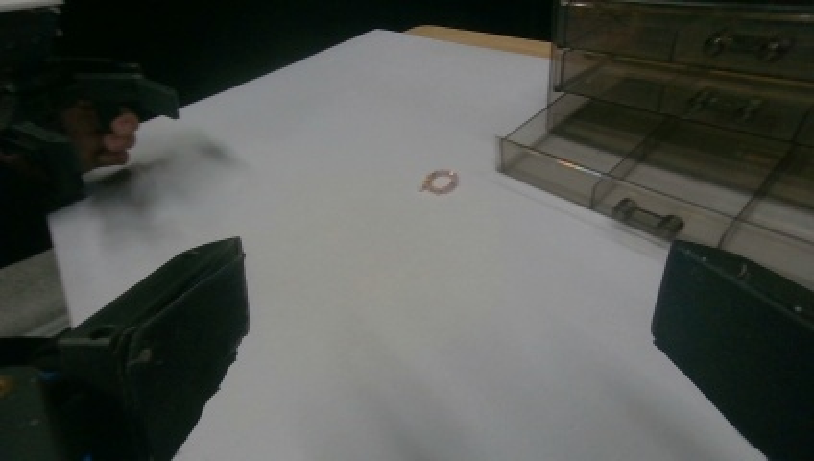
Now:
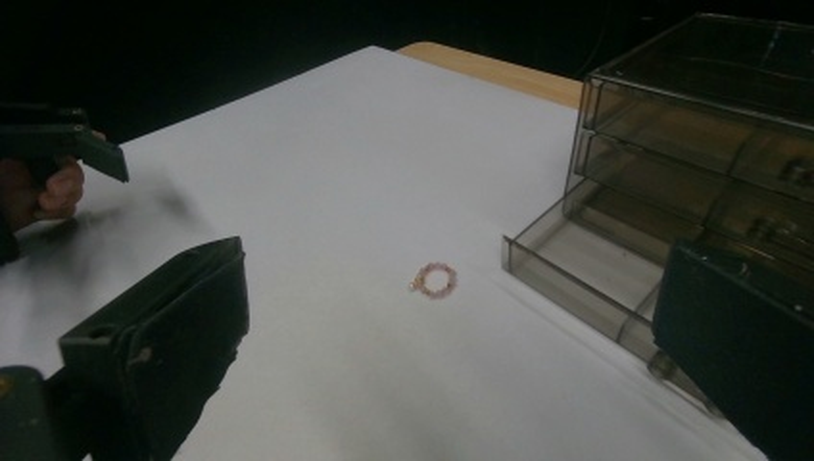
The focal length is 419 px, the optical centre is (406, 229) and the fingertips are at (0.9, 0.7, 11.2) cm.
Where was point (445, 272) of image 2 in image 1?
[448, 175]
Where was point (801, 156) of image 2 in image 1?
[718, 30]
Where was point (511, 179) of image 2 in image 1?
[503, 112]
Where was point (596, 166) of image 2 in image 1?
[570, 82]
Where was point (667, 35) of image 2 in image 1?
out of view
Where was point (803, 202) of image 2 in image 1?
[723, 70]
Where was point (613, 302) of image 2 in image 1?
[585, 169]
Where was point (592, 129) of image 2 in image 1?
[565, 47]
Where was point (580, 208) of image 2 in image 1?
[562, 122]
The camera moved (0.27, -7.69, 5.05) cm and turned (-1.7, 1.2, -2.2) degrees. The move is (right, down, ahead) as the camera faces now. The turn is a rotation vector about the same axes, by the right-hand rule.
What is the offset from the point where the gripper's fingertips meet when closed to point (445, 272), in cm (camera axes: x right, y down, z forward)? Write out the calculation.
Match in image 1: (448, 175)
Lens distortion: small
With the camera's turn undone = (448, 175) rotated by (1.7, -1.2, 2.2) degrees = (442, 164)
Shift in y = 164 − 272 = -108 px
Pixels from centre = 164 − 229 = -65 px
Depth = (focal length × move down − pixels from centre × move ahead) ÷ shift = (419 × (-7.69) − (-65) × 5.05) ÷ (-108) = (-3222.11 − (-328.25)) ÷ (-108) = -2893.86 ÷ (-108) = 26.8 cm
Right of the camera = (x − centre x) × depth ÷ focal length = (445 − 406) × 26.8 ÷ 419 = 2.5 cm
Down from the camera = (y − centre y) × depth ÷ focal length = (272 − 229) × 26.8 ÷ 419 = 2.8 cm
From the fingertips = (right, down, depth) − fingertips = (2.5, 2.8, 26.8) − (0.9, 0.7, 11.2) = (1.6, 2.1, 15.6) cm
If I closed now, would that point be between the fingertips? no
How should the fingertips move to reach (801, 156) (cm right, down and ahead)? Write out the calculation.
Match in image 1: (718, 30)
Lens distortion: small
With the camera's turn undone = (718, 30) rotated by (1.7, -1.2, 2.2) degrees = (716, 30)
Shift in y = 30 − 156 = -126 px
Pixels from centre = 30 − 229 = -199 px
Depth = (focal length × move down − pixels from centre × move ahead) ÷ shift = (419 × (-7.69) − (-199) × 5.05) ÷ (-126) = (-3222.11 − (-1004.95)) ÷ (-126) = -2217.16 ÷ (-126) = 17.6 cm
Right of the camera ≈ 16.8 cm
Down from the camera ≈ -3.1 cm
From the fingertips = (right, down, depth) − fingertips = (16.8, -3.1, 17.6) − (0.9, 0.7, 11.2) = (15.9, -3.8, 6.4) cm
If I closed now, would that point be between the fingertips? no
